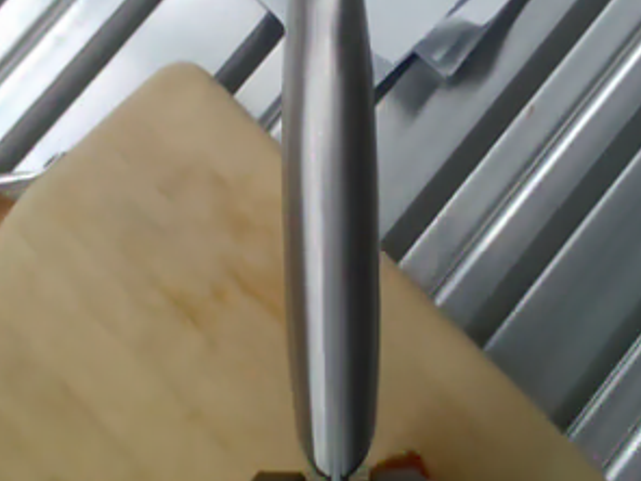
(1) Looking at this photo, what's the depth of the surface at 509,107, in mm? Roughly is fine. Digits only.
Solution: 328
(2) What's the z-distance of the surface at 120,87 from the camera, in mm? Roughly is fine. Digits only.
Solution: 330
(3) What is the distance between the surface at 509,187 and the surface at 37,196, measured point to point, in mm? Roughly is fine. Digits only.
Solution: 153
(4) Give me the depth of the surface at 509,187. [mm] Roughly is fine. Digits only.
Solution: 325
